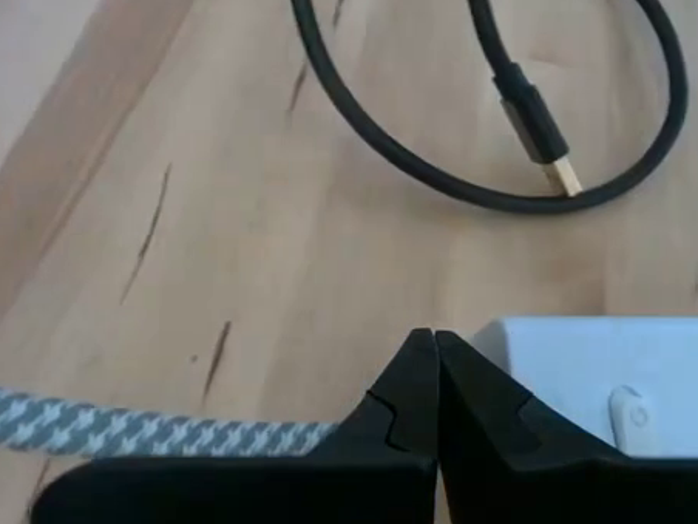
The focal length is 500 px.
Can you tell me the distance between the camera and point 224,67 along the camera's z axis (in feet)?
0.542

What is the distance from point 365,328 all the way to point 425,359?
4.5 cm

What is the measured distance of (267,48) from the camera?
6.65 inches

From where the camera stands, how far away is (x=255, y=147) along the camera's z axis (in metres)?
0.154

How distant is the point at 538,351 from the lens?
9.4 centimetres

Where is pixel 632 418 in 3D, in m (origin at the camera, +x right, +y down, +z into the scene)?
(0.052, 0.029, 0.088)

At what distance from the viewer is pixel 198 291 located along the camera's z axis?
5.32 inches

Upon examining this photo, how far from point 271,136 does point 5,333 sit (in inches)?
3.40

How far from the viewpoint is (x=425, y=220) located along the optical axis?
14.6 cm

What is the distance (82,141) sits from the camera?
0.152 meters

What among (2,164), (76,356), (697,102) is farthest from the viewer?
(697,102)

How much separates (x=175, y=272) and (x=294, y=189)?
40 millimetres

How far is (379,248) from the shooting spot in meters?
0.142

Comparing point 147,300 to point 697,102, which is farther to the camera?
point 697,102

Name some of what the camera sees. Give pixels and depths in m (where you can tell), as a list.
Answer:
- gold USB plug (541, 136): 0.136 m
- braided cord (111, 430)

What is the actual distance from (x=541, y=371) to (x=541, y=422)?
0.031 meters

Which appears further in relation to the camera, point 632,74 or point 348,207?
point 632,74

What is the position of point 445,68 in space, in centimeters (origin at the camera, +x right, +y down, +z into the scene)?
(3.3, -6.6, 16.9)
